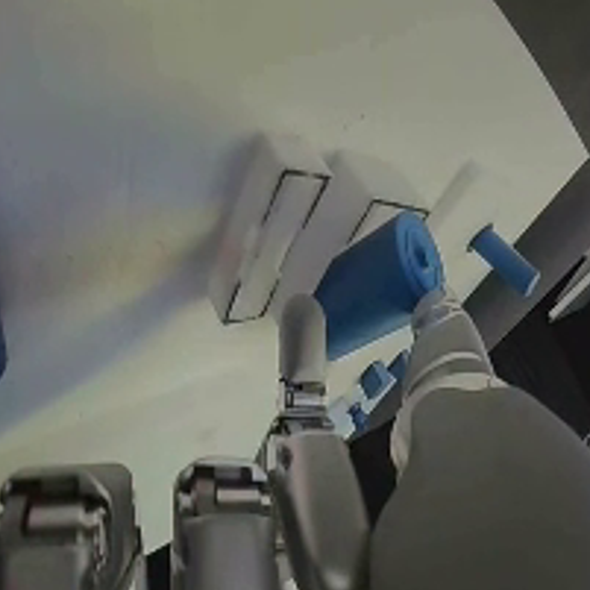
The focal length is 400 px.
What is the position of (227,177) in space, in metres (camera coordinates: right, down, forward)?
(-0.020, -0.028, 0.117)

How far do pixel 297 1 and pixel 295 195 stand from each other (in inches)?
1.71

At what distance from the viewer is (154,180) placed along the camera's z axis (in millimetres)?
105

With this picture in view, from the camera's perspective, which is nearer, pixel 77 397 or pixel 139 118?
pixel 139 118

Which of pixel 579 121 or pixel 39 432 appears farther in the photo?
pixel 579 121

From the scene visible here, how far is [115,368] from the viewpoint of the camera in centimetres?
14.1

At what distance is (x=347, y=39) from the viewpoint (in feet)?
0.349

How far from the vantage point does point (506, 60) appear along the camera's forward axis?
0.141 meters

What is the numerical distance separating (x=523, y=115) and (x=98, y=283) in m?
0.192

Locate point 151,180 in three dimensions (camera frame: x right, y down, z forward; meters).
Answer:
(-0.038, -0.025, 0.104)

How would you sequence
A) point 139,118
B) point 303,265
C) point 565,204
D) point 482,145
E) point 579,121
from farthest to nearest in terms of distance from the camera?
point 565,204 > point 579,121 > point 482,145 > point 303,265 > point 139,118

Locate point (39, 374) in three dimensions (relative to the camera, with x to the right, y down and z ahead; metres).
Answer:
(-0.085, 0.016, 0.118)

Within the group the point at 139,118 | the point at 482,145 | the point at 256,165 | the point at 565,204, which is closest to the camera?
the point at 139,118

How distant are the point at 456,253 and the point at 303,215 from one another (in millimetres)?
146

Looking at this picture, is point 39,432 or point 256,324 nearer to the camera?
point 39,432

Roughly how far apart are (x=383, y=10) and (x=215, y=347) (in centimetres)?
12.2

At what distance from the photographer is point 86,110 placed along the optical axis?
8.2cm

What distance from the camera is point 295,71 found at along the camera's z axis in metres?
0.105

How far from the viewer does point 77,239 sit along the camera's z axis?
0.101 metres

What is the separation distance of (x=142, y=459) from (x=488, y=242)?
224 millimetres

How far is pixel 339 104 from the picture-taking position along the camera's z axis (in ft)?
0.397

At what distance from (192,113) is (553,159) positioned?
0.239 meters

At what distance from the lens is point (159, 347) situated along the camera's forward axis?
0.495ft
